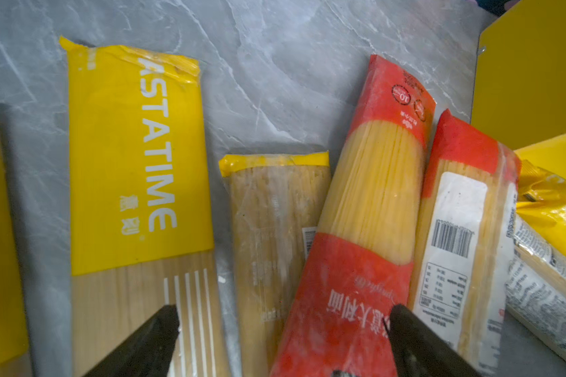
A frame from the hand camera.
Increasing the gripper's distance from the yellow-ended bag at (551, 207) requires a lateral move to the left.
The sideways direction that takes the gripper away from the barcode bag at (468, 204) is left.
